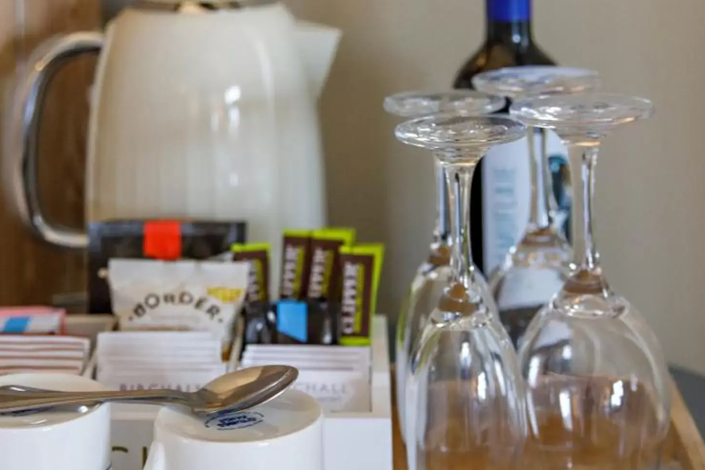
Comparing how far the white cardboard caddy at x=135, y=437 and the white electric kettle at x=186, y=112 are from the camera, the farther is the white electric kettle.
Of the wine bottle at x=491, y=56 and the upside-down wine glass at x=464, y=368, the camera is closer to the upside-down wine glass.
